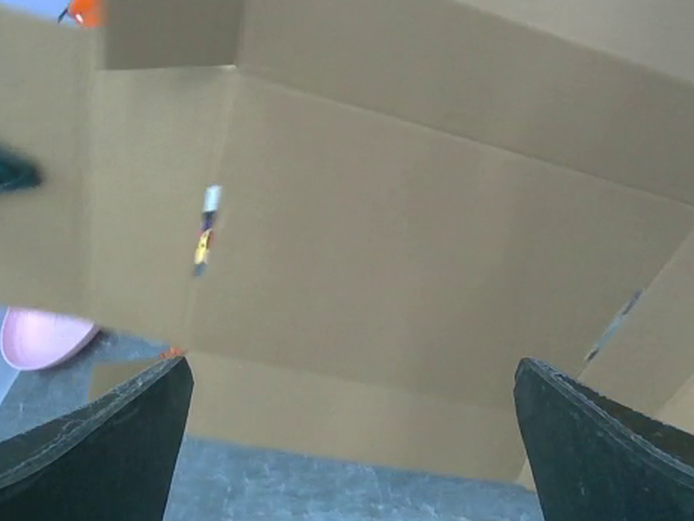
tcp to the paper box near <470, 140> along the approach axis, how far roughly 150 millimetres
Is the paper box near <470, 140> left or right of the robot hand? right
